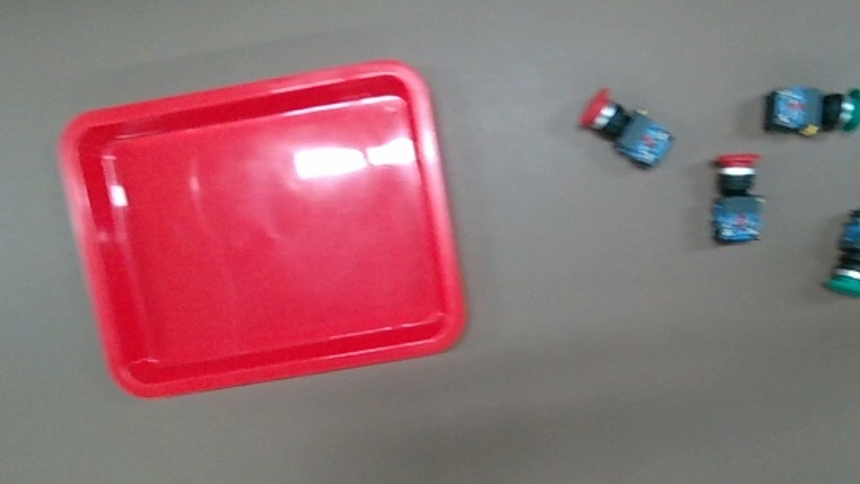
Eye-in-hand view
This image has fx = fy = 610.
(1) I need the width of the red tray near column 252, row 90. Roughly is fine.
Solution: 33 cm
